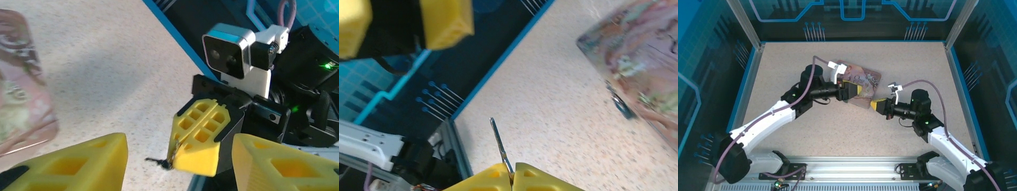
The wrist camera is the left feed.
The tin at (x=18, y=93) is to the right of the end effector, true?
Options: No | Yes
No

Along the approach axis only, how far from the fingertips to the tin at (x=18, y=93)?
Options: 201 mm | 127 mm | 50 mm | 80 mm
127 mm

